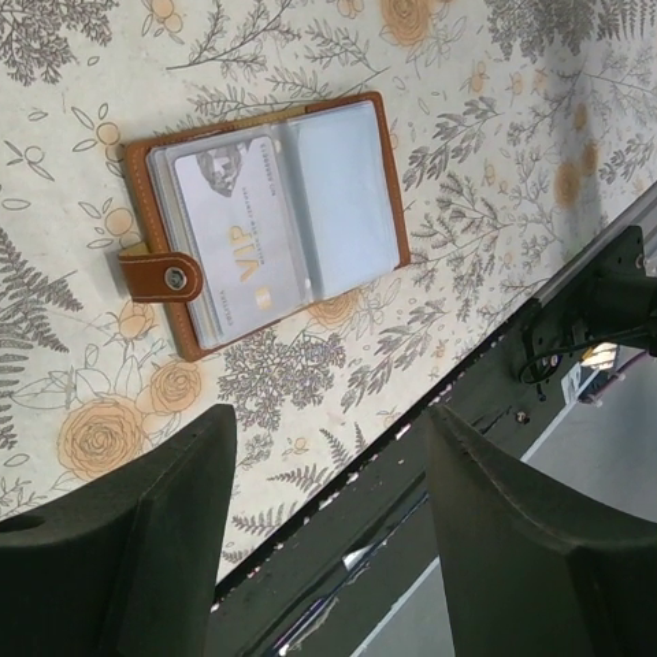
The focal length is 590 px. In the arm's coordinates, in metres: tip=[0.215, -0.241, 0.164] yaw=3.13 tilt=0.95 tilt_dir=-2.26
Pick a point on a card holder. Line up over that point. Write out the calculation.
Card holder: pixel (267, 197)
Going straight down, the gripper lands at: (112, 328)
Error right in the image ≈ 0.075 m
Error up in the image ≈ 0.058 m
Image right, in the arm's axes = (cos(yaw), sin(yaw)) = (cos(3.13), sin(3.13)) = (-1.000, 0.012)
Image up, in the arm's axes = (-sin(yaw), cos(yaw)) = (-0.012, -1.000)
Move = error right × image right + error up × image up = 0.075 × (-1.000, 0.012) + 0.058 × (-0.012, -1.000) = (-0.076, -0.057) m
Target = tip + move = (0.215, -0.241) + (-0.076, -0.057) = (0.139, -0.298) m
Distance to move = √((-0.076)² + (-0.057)²) = 0.095 m
Lined up to begin with (within 0.02 m)? 0.095 ≥ 0.02, so no
